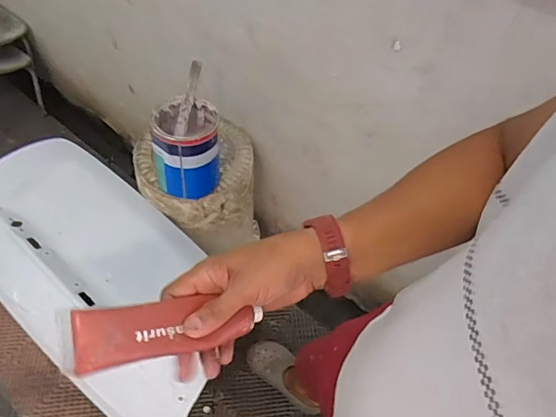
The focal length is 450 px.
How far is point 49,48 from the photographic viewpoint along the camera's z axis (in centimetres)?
178.7

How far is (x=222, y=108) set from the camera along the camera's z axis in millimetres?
1308

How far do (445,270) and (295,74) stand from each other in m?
0.757

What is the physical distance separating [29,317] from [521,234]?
3.748 ft

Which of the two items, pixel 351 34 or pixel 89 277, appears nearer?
pixel 351 34

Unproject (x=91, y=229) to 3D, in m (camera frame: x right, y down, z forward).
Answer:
(-0.500, 0.057, 1.218)

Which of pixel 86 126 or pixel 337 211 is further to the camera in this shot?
pixel 86 126

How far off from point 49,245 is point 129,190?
0.248 m

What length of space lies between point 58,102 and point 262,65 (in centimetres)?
132.8

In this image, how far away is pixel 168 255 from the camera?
1155mm

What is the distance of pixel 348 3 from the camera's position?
813mm

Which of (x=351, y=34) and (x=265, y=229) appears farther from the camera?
(x=265, y=229)

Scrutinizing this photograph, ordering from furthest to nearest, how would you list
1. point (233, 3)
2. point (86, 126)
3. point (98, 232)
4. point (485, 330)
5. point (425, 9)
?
point (86, 126) > point (98, 232) > point (233, 3) > point (425, 9) > point (485, 330)

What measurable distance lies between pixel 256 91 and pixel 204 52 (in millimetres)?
169

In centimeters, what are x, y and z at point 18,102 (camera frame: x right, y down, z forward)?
(-115.1, -47.0, 201.6)

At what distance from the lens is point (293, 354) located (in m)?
1.429

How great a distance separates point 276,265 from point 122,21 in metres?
1.215

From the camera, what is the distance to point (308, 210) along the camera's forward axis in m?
1.451

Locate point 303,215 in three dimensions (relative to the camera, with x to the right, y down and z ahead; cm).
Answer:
(8.6, 2.3, 149.8)

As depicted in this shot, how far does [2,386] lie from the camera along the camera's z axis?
138.9 cm

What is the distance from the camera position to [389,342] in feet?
1.359

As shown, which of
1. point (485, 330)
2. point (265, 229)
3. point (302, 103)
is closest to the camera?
point (485, 330)

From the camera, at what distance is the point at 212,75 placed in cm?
124.1
